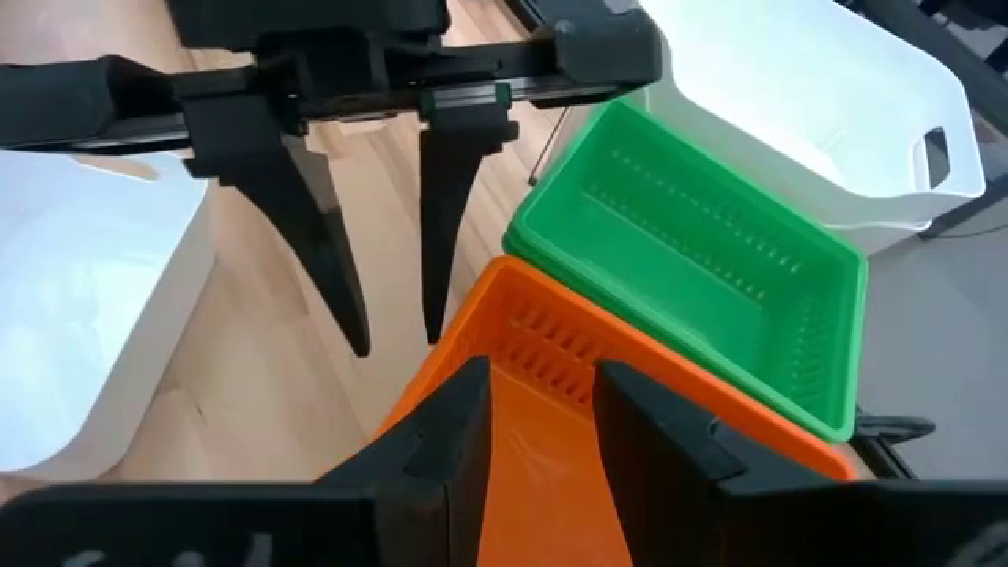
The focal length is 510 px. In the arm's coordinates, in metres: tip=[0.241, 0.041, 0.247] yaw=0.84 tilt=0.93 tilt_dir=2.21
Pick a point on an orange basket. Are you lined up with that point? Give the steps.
Orange basket: pixel (529, 323)
Going straight down, the gripper lands at: (407, 524)
Offset right in the image ≈ 0.023 m
Offset up in the image ≈ 0.054 m
Image right, in the arm's axes = (cos(yaw), sin(yaw)) = (cos(0.84), sin(0.84)) = (0.667, 0.745)
Image up, in the arm's axes = (-sin(yaw), cos(yaw)) = (-0.745, 0.667)
Move = offset right × image right + offset up × image up = 0.023 × (0.667, 0.745) + 0.054 × (-0.745, 0.667) = (-0.025, 0.053) m
New position = tip + move = (0.241, 0.041) + (-0.025, 0.053) = (0.216, 0.094) m
Distance to move = √((-0.025)² + 0.053²) = 0.059 m
Lined up (within 0.02 m)? 0.059 ≥ 0.02, so no
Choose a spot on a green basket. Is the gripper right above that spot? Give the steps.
Green basket: pixel (659, 235)
Going straight down, the gripper lands at: (407, 524)
Offset right in the image ≈ 0.111 m
Offset up in the image ≈ 0.136 m
Image right, in the arm's axes = (cos(yaw), sin(yaw)) = (cos(0.84), sin(0.84)) = (0.667, 0.745)
Image up, in the arm's axes = (-sin(yaw), cos(yaw)) = (-0.745, 0.667)
Move = offset right × image right + offset up × image up = 0.111 × (0.667, 0.745) + 0.136 × (-0.745, 0.667) = (-0.027, 0.173) m
New position = tip + move = (0.241, 0.041) + (-0.027, 0.173) = (0.214, 0.214) m
Distance to move = √((-0.027)² + 0.173²) = 0.175 m
Lined up (within 0.02 m)? 0.175 ≥ 0.02, so no
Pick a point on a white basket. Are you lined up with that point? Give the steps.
White basket: pixel (106, 246)
Going straight down, the gripper lands at: (407, 524)
Offset right in the image ≈ -0.233 m
Offset up in the image ≈ 0.171 m
Image right, in the arm's axes = (cos(yaw), sin(yaw)) = (cos(0.84), sin(0.84)) = (0.667, 0.745)
Image up, in the arm's axes = (-sin(yaw), cos(yaw)) = (-0.745, 0.667)
Move = offset right × image right + offset up × image up = -0.233 × (0.667, 0.745) + 0.171 × (-0.745, 0.667) = (-0.283, -0.060) m
New position = tip + move = (0.241, 0.041) + (-0.283, -0.060) = (-0.042, -0.019) m
Distance to move = √((-0.283)² + (-0.060)²) = 0.289 m
Lined up (within 0.02 m)? 0.289 ≥ 0.02, so no
